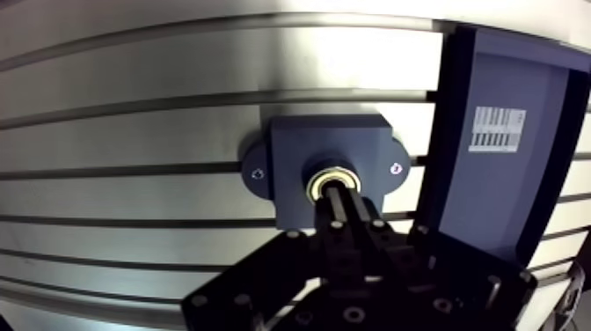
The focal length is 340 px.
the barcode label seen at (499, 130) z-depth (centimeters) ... 21.8
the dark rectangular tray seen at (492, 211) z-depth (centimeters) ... 25.5
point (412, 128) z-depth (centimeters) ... 22.5
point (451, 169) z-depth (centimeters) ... 20.9
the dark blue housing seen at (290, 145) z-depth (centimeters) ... 20.4
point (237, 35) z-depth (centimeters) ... 19.5
